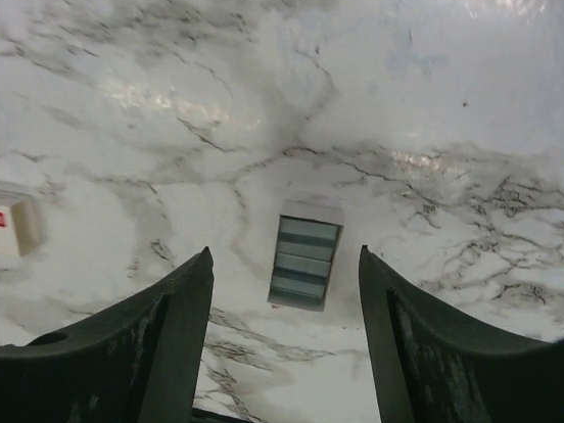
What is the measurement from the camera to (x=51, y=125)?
189 millimetres

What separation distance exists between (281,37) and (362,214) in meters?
0.086

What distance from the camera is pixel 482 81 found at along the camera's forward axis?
15.5cm

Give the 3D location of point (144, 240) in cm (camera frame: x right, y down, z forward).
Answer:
(-7.2, 1.5, 21.4)

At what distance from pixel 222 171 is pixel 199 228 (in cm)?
3.5

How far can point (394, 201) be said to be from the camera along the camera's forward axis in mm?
185

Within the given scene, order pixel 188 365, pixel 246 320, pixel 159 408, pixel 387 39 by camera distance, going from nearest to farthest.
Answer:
1. pixel 159 408
2. pixel 188 365
3. pixel 387 39
4. pixel 246 320

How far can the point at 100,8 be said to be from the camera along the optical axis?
0.532ft

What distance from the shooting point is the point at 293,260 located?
196 mm

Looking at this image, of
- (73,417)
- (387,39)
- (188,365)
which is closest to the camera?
(73,417)

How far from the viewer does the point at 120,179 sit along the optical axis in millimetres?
198

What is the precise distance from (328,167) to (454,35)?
73mm

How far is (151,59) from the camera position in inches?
6.66

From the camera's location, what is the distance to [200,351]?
13.2 centimetres

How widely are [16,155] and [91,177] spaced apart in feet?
0.123

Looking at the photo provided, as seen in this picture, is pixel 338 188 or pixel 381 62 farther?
pixel 338 188

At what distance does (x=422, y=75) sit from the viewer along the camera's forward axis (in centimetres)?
15.7

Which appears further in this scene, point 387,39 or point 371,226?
point 371,226

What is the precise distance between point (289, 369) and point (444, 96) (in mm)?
178

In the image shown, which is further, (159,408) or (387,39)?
(387,39)

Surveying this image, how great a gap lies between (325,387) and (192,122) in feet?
0.584

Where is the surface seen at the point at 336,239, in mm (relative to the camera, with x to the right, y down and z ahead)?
(26, 13, 191)

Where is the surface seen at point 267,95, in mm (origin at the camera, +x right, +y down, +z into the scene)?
(-6, -49, 170)
